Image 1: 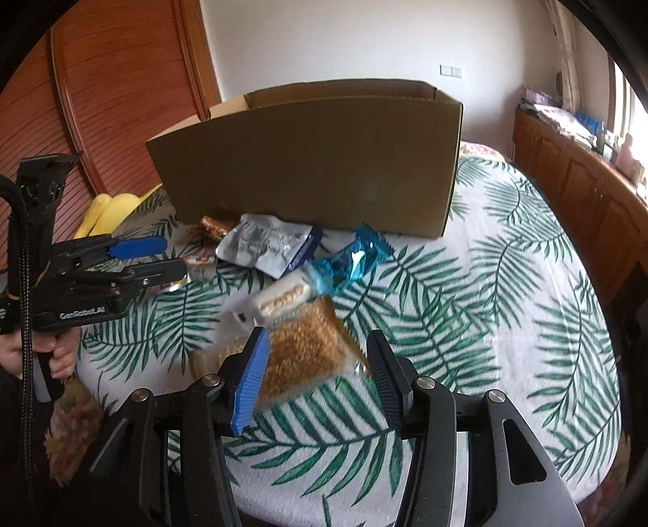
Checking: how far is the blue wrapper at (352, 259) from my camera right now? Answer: 17.8 cm
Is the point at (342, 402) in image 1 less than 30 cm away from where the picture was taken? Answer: yes
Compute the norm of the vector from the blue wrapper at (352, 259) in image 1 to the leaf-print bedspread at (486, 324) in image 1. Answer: 10.9 cm
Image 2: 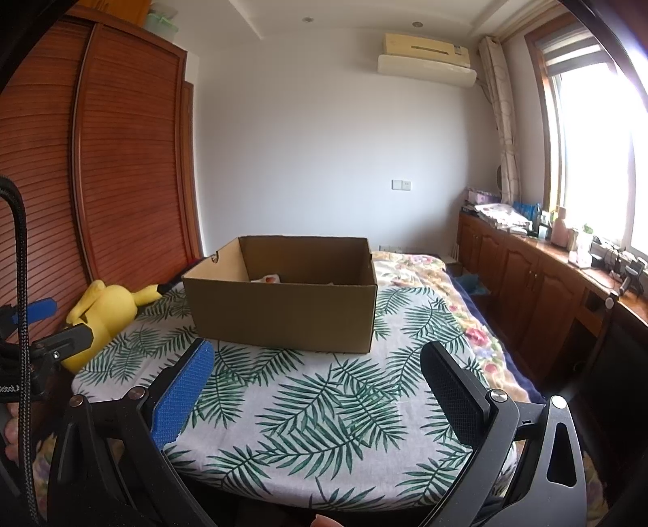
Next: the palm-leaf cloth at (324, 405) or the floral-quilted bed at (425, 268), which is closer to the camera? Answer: the palm-leaf cloth
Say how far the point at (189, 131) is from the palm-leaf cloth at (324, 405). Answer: 245.8 cm
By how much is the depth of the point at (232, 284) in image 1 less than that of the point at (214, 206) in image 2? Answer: 206.0 cm
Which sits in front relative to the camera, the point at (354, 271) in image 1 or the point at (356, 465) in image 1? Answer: the point at (356, 465) in image 1
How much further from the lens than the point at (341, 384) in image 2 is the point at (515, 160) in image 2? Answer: 105.7 cm
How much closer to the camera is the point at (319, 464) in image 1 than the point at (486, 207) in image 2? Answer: 143.4 cm
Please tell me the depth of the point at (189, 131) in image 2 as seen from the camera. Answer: 184.9 cm
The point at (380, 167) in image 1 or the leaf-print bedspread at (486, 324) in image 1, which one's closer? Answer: the leaf-print bedspread at (486, 324) in image 1
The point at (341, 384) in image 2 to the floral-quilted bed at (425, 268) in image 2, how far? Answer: 115.3 cm
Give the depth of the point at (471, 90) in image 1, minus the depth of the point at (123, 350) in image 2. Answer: 91.2 cm
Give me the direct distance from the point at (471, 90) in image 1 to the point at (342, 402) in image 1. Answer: 216.2 cm
